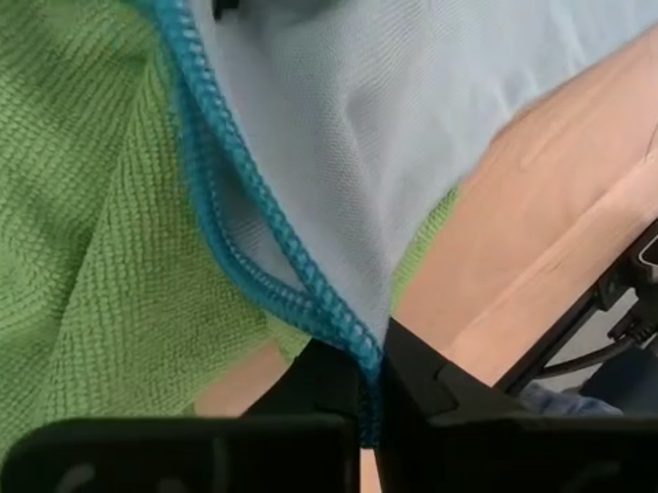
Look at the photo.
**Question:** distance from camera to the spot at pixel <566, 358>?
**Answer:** 0.248m

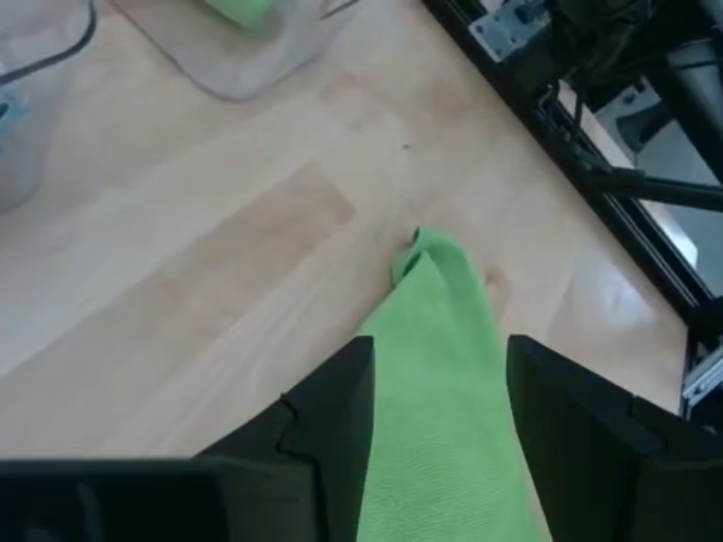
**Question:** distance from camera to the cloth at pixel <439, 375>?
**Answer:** 0.330m

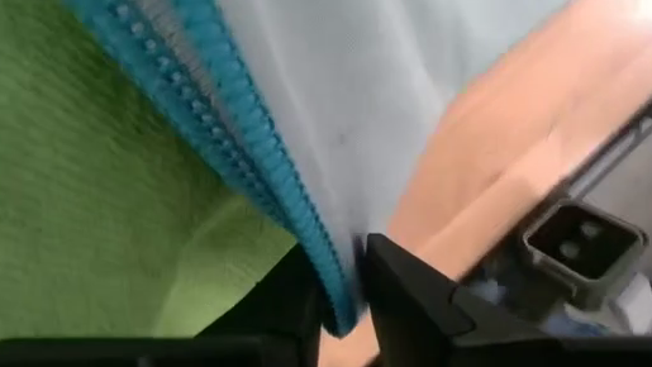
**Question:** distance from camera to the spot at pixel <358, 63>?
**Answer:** 0.121m

